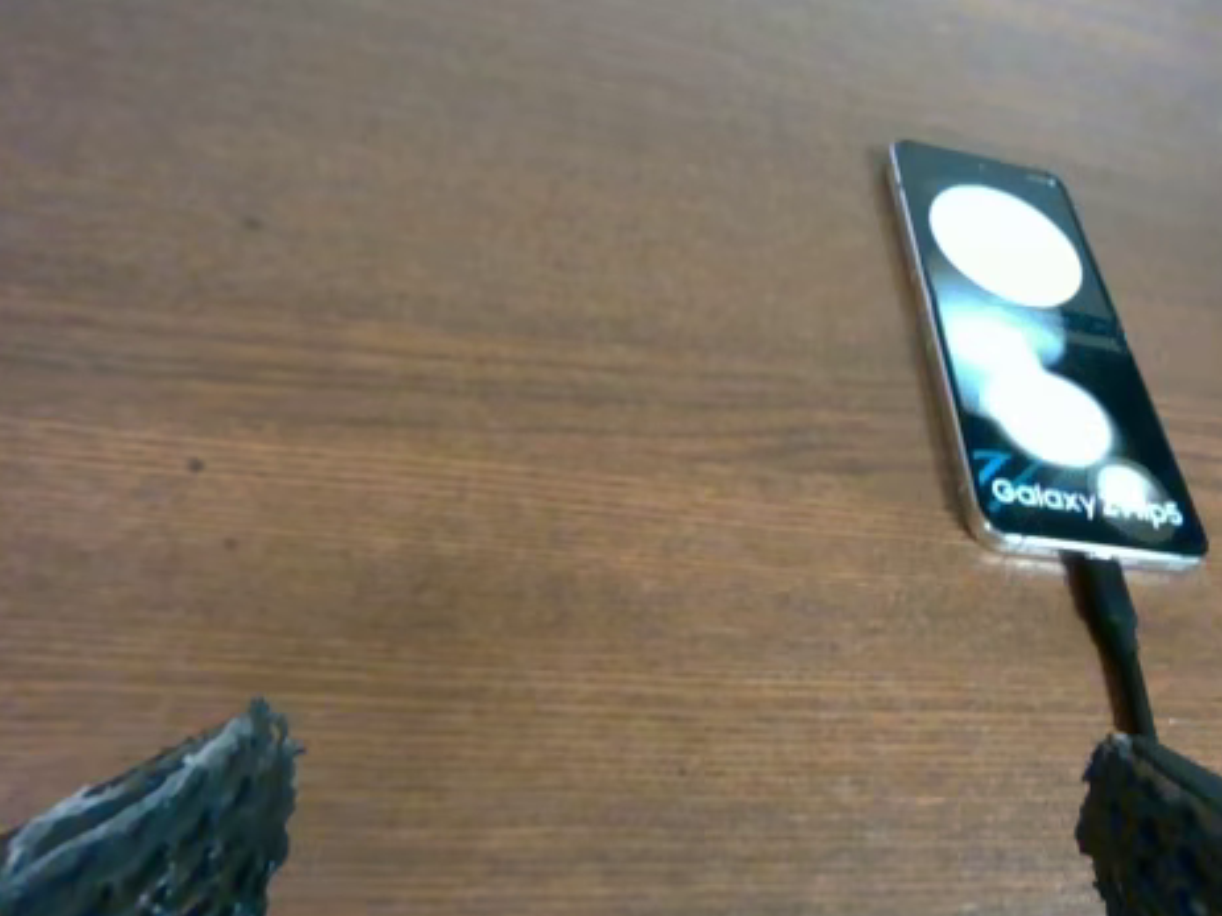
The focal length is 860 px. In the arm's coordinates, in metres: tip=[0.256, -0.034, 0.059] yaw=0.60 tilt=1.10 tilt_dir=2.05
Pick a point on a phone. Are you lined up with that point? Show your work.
Phone: pixel (1070, 487)
Going straight down, the gripper lands at: (605, 893)
Error right in the picture ≈ 0.118 m
Error up in the picture ≈ 0.105 m
Picture right, in the arm's axes = (cos(yaw), sin(yaw)) = (cos(0.60), sin(0.60)) = (0.825, 0.565)
Picture up, in the arm's axes = (-sin(yaw), cos(yaw)) = (-0.565, 0.825)
Move = error right * picture right + error up * picture up = 0.118 * (0.825, 0.565) + 0.105 * (-0.565, 0.825) = (0.038, 0.153) m
Target = tip + move = (0.256, -0.034) + (0.038, 0.153) = (0.294, 0.119) m
Length of the move = sqrt(0.038^2 + 0.153^2) = 0.158 m
Lined up (within 0.02 m)? 0.158 >= 0.02, so no
